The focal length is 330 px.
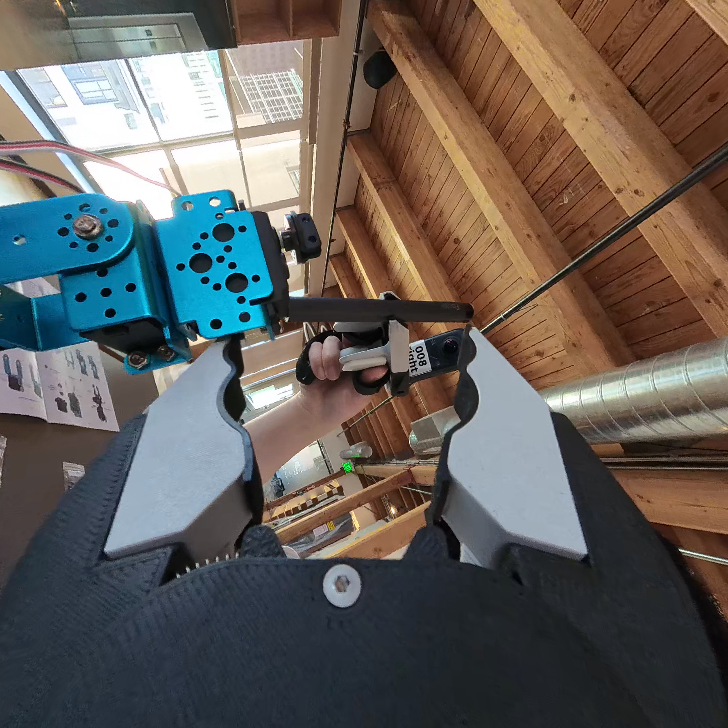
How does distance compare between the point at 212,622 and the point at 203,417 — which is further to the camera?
the point at 203,417

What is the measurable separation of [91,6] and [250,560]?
329.7cm

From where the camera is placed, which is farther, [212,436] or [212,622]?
[212,436]

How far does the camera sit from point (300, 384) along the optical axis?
353 millimetres

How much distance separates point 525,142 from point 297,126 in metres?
2.696

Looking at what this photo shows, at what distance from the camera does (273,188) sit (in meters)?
4.379

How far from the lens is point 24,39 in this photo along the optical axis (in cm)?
184.2

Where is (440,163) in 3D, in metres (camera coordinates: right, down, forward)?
(0.679, -1.841, 3.008)

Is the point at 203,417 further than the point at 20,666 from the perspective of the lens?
Yes

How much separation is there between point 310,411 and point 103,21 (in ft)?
10.312

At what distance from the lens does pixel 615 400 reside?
1522 millimetres

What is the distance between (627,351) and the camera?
6.818 feet

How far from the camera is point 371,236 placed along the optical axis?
4.857 meters

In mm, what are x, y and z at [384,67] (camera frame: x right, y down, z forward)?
(168, -2631, 2869)

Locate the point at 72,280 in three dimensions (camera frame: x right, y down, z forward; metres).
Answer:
(-0.092, -0.026, 0.099)

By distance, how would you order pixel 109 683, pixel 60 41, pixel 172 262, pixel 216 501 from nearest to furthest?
pixel 109 683, pixel 216 501, pixel 172 262, pixel 60 41

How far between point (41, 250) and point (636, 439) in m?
1.986

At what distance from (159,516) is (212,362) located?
0.175 feet

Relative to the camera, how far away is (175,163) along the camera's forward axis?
11.656ft

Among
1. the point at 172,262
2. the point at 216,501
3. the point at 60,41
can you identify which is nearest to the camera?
the point at 216,501

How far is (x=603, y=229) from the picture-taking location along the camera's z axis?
1.975 meters

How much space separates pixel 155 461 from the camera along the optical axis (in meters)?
0.073

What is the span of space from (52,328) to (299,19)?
3601mm
